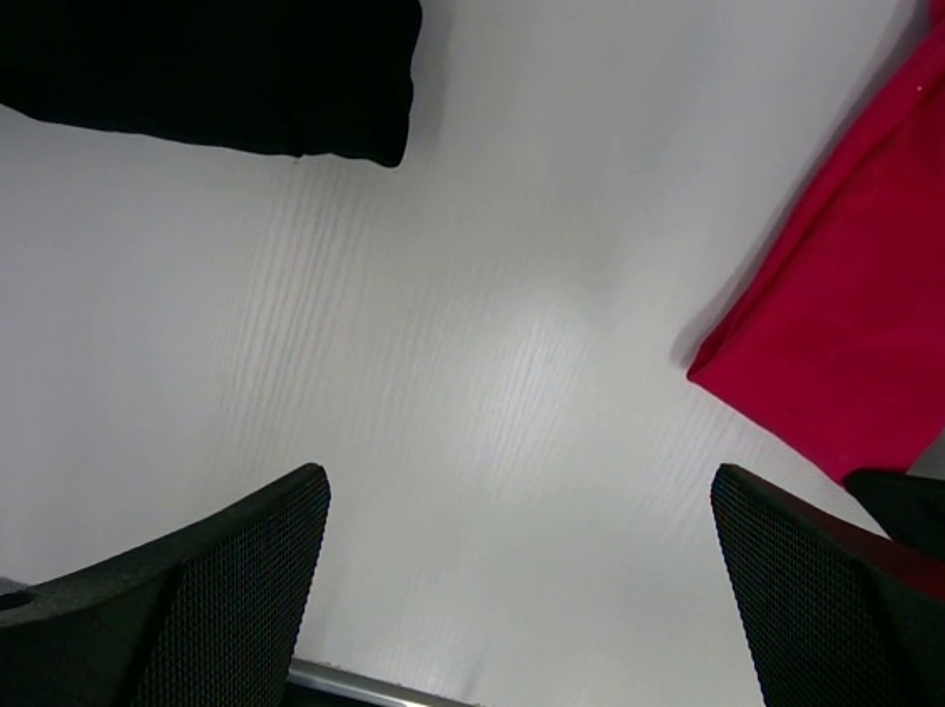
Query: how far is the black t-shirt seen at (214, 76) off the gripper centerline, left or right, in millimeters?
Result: left 119
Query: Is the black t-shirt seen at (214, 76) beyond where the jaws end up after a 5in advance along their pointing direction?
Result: yes
